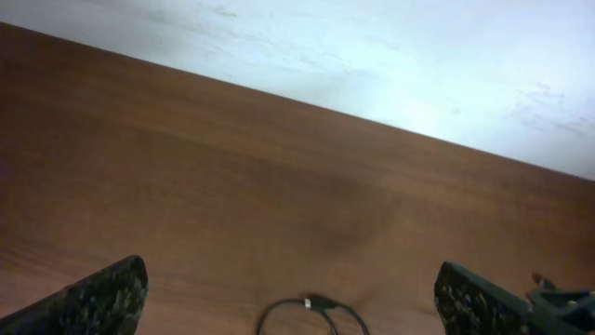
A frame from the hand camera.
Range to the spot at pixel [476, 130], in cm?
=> Somewhere near 62.1 cm.
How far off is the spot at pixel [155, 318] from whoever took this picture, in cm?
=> The camera is 44.7 cm from the spot at pixel [155, 318].
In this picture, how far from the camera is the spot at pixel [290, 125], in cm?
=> The camera is 62.3 cm from the spot at pixel [290, 125].
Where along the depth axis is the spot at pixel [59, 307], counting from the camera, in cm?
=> It's about 6.3 cm away.
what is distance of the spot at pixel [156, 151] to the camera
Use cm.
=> 55.2 cm.
